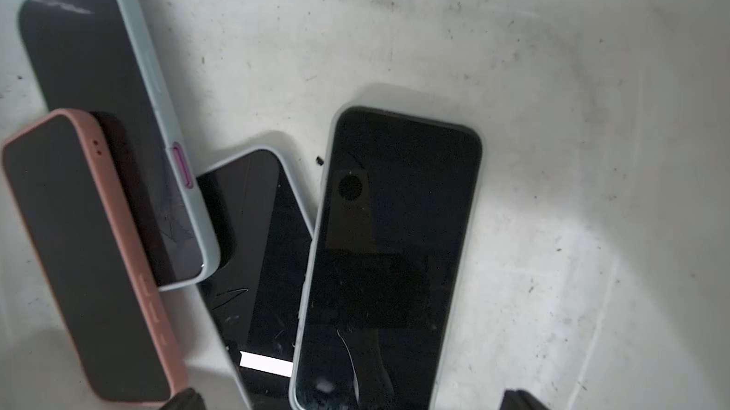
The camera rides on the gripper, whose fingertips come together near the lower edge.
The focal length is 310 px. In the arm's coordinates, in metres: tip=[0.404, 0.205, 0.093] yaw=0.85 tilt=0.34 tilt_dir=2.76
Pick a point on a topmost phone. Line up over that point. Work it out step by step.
Topmost phone: pixel (384, 271)
Going straight down, the gripper lands at: (368, 313)
Offset right in the picture ≈ 0.008 m
Offset up in the picture ≈ 0.021 m
Picture right, in the arm's axes = (cos(yaw), sin(yaw)) = (cos(0.85), sin(0.85)) = (0.660, 0.751)
Picture up, in the arm's axes = (-sin(yaw), cos(yaw)) = (-0.751, 0.660)
Move = offset right × picture right + offset up × picture up = 0.008 × (0.660, 0.751) + 0.021 × (-0.751, 0.660) = (-0.010, 0.020) m
Target = tip + move = (0.404, 0.205) + (-0.010, 0.020) = (0.394, 0.225) m
Length of the move = √((-0.010)² + 0.020²) = 0.022 m
Already lined up (within 0.02 m)? 0.022 ≥ 0.02, so no
